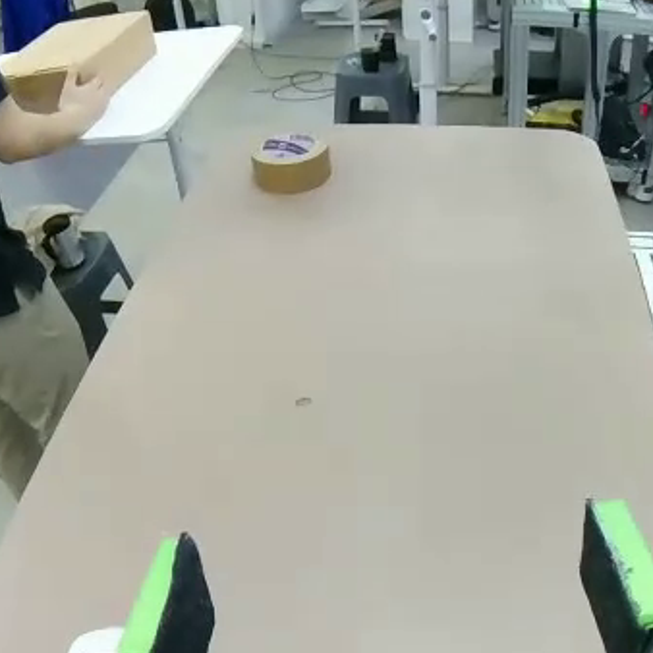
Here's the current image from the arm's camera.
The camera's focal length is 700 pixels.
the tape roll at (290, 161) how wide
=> The true width of the tape roll at (290, 161) is 103 millimetres.
